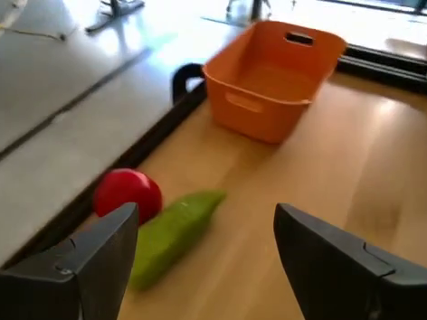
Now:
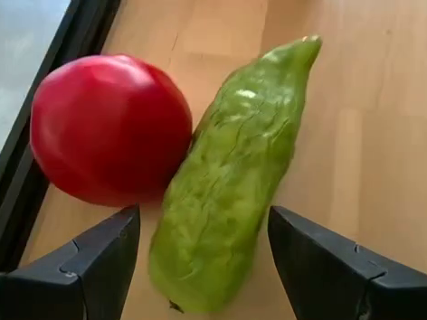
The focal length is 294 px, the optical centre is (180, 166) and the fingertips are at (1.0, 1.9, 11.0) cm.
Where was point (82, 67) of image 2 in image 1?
[126, 173]
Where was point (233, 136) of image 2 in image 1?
[170, 217]
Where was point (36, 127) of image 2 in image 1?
[98, 191]
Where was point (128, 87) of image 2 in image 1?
[139, 186]
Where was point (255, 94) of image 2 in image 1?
[187, 205]
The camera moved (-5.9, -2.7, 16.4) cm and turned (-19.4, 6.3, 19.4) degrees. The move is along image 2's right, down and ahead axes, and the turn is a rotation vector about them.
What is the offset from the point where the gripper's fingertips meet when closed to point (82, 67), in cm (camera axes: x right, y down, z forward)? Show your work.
Match in image 1: (126, 173)
Lens distortion: small, but the parallax is too slight for a reliable depth
Depth ≈ 11.2 cm
Right of the camera = (x - centre x) · depth / focal length = (82 - 180) · 11.2 / 294 = -3.7 cm
Down from the camera = (y - centre y) · depth / focal length = (67 - 166) · 11.2 / 294 = -3.8 cm
From the fingertips = (right, down, depth) - fingertips = (-3.7, -3.8, 11.2) - (1.0, 1.9, 11.0) = (-4.7, -5.7, 0.2) cm
If I closed now, would that point be between the fingertips? no
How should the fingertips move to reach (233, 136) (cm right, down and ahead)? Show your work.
Match in image 1: (170, 217)
Lens distortion: small
Corrected for the turn = (170, 217) rotated by (19.4, -6.3, -19.4) degrees = (139, 124)
Disparity in x = 139 - 233 = -94 px
Pixels from centre = 139 - 180 = -41 px
Depth = (focal length · move right - pixels from centre · move ahead) / disparity = (294 · (-5.9) - (-41) · 16.4) / (-94) = (-1734.6 - (-672.4)) / (-94) = -1062.2 / (-94) = 11.3 cm
Right of the camera = (x - centre x) · depth / focal length = (233 - 180) · 11.3 / 294 = 2.0 cm
Down from the camera = (y - centre y) · depth / focal length = (136 - 166) · 11.3 / 294 = -1.2 cm
From the fingertips = (right, down, depth) - fingertips = (2.0, -1.2, 11.3) - (1.0, 1.9, 11.0) = (1.0, -3.1, 0.3) cm
If I closed now, would that point be between the fingertips? no
